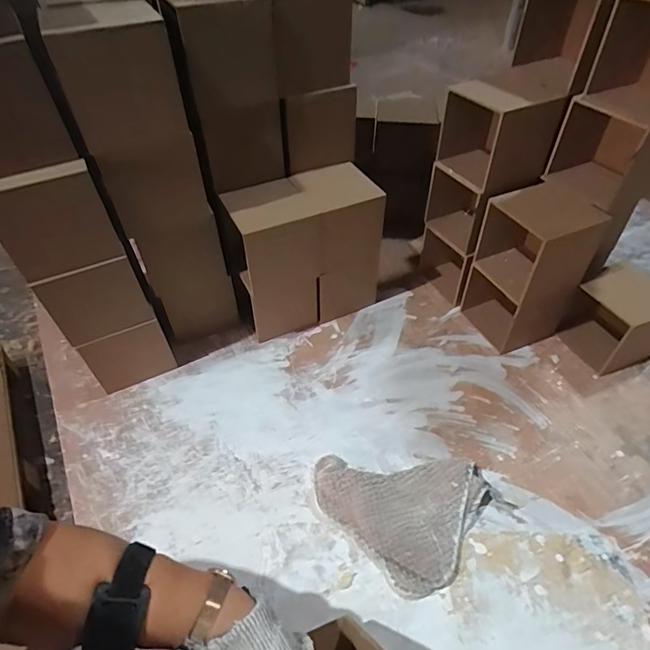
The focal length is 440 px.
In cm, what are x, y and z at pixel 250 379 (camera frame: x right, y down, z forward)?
(-11.4, 8.5, 67.2)

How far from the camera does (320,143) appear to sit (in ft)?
2.06

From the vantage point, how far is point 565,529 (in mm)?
513

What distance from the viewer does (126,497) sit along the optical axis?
1.805ft

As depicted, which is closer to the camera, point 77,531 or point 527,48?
point 77,531

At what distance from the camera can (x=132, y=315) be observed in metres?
0.59

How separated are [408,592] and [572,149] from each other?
621 millimetres

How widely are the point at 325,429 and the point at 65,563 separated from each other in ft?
1.18

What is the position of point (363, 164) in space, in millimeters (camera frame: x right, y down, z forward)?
(80, -334, 910)

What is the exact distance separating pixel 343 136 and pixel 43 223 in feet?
1.34

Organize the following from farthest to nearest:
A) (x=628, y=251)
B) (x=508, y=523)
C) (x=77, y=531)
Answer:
(x=628, y=251), (x=508, y=523), (x=77, y=531)

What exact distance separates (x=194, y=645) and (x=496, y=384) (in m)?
0.51

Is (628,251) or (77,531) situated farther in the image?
(628,251)

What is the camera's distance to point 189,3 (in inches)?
18.29

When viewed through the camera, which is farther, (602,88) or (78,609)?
(602,88)

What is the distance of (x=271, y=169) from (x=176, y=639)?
1.842ft

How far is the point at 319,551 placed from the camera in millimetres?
497

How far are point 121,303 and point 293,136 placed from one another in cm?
32.2

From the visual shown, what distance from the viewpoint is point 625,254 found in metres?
0.86

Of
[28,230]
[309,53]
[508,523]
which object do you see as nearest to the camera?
[28,230]

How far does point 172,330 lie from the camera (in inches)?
27.93

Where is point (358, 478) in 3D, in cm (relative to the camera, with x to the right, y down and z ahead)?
(4.0, 18.1, 51.5)

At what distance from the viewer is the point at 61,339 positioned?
0.75 metres
